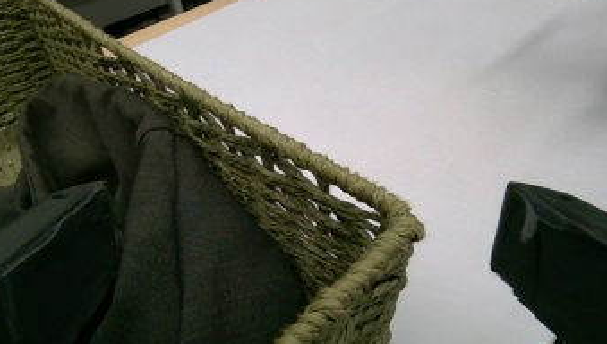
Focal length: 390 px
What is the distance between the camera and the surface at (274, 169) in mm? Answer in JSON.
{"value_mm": 138}
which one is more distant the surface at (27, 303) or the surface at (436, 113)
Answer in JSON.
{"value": "surface at (436, 113)"}
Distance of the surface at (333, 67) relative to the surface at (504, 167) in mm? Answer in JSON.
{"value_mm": 194}
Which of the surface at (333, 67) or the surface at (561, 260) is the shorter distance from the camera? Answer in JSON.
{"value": "surface at (561, 260)"}
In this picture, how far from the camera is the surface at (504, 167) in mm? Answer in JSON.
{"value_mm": 287}
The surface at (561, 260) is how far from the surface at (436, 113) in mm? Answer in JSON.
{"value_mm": 278}
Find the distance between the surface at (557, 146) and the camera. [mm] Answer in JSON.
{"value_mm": 302}
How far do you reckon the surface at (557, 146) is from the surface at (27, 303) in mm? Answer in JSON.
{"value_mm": 339}
